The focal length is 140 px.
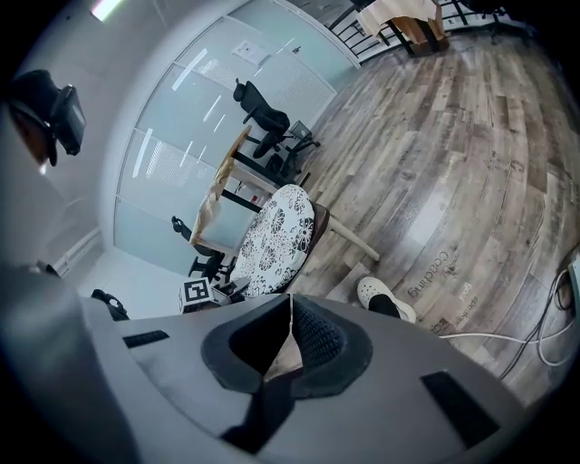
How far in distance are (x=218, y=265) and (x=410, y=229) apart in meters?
1.97

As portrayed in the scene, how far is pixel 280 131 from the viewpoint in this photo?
4.522 ft

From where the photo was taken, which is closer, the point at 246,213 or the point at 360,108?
the point at 360,108

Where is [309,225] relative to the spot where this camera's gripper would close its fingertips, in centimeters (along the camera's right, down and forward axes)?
(5.0, -5.9, 21.6)

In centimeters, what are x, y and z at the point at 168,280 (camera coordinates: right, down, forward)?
(-240.3, 102.8, 205.4)

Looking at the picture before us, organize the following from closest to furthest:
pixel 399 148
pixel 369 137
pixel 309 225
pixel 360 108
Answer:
pixel 309 225 < pixel 399 148 < pixel 369 137 < pixel 360 108

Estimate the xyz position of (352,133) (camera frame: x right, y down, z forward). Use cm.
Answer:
(54.8, -85.1, 104.1)

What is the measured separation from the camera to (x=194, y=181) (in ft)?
5.78

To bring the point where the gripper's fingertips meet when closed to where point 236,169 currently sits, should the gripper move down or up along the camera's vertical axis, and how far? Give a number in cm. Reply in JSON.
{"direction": "up", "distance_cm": 28.1}

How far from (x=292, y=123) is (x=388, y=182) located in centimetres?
187.7

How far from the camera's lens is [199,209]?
536 mm

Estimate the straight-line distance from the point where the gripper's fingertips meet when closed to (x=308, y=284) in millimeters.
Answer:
780

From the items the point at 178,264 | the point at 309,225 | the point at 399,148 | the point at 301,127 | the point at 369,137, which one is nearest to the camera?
the point at 309,225

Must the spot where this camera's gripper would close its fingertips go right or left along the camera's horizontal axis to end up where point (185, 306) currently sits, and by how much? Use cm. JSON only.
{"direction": "left", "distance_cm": 21.2}

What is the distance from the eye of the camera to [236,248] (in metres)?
2.52

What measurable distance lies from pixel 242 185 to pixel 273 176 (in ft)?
2.64

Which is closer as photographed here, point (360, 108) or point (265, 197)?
point (360, 108)

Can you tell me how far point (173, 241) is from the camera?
79.35 inches

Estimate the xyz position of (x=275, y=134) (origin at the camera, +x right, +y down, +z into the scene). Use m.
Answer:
(-0.173, -1.050, 1.369)

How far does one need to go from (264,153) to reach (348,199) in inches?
46.75

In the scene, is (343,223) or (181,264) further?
(181,264)

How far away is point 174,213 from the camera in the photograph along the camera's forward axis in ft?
6.02

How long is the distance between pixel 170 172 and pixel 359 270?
2.53 metres

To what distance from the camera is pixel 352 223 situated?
740mm

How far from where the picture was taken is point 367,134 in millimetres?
876

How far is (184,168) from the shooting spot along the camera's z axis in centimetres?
162.2

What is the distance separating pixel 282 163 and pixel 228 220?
1.28m
